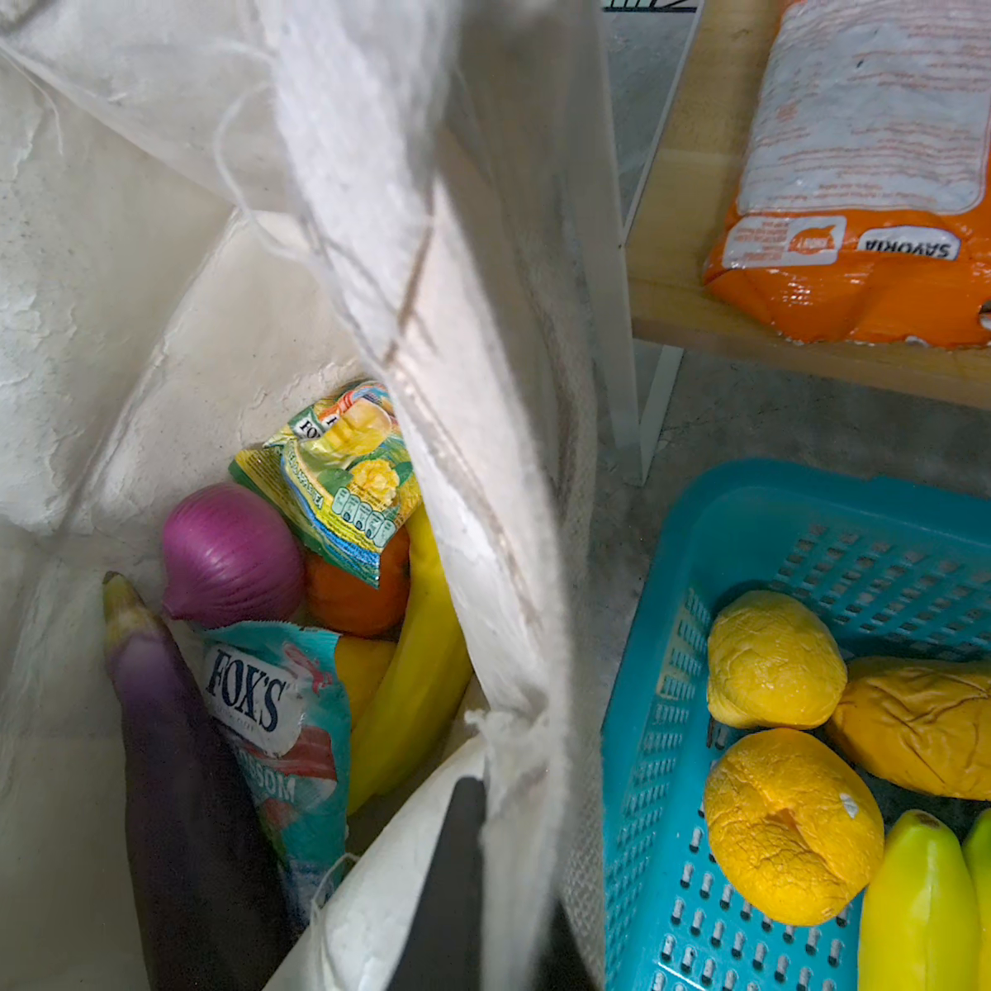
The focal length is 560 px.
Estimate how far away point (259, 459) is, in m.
0.295
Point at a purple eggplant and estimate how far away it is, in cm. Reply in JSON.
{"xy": [202, 865], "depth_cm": 20.6}
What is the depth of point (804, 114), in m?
0.151
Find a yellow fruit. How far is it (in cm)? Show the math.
Position in the image: (791, 810)
Endpoints: (733, 885), (845, 764)
Size in pixels = √((845 − 733)² + (885 − 764)²) = 165 px
True size ≈ 6.1 cm
Distance from the camera = focal length × true size / size in pixels = 560 × 6.1 / 165 = 20.7 cm
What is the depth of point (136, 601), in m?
0.256
